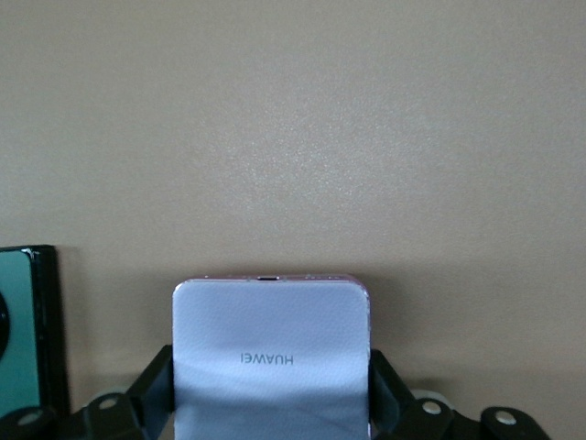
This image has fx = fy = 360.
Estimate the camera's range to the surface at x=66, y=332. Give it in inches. 6.0 inches
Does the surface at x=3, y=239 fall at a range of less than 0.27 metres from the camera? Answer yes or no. yes
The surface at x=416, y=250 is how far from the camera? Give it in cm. 14.4 centimetres
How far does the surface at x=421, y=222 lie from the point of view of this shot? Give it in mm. 144 millimetres
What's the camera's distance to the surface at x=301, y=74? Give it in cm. 14.5 centimetres
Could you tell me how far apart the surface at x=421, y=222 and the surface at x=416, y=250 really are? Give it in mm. 12 millimetres
